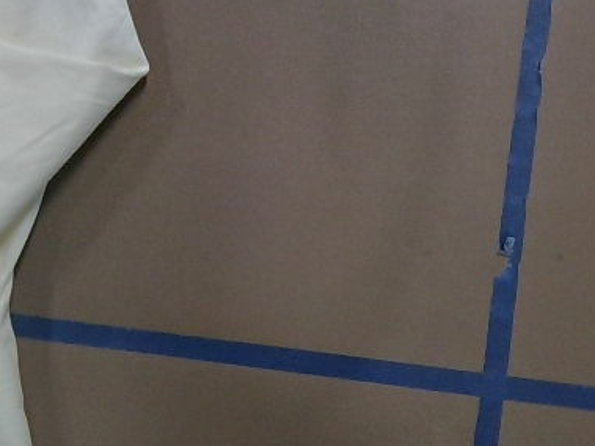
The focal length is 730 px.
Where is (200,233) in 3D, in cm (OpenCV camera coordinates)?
(-4.1, 0.4, 30.8)

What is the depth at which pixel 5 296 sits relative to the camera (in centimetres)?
30.1

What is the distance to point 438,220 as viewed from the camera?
1.017 ft

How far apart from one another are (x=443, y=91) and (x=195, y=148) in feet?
0.353

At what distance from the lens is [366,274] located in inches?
12.23

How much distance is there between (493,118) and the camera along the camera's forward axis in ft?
1.010

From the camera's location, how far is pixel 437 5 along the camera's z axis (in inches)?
11.98

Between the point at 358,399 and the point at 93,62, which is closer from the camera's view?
the point at 93,62

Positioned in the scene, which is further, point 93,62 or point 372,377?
point 372,377

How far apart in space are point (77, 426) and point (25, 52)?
160 mm

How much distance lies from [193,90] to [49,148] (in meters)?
0.065

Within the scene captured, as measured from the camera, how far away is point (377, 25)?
30.4cm

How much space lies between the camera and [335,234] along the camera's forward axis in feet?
1.015

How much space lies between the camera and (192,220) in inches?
12.12

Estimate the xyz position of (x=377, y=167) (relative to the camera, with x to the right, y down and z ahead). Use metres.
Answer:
(0.034, -0.024, 0.308)

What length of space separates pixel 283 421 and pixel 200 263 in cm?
7.5

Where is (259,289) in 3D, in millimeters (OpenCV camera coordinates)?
(-16, 28, 310)

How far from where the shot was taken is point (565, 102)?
0.308 m

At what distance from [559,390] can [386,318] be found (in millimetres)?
77

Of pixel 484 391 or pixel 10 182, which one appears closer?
pixel 10 182

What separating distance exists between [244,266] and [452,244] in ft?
0.289
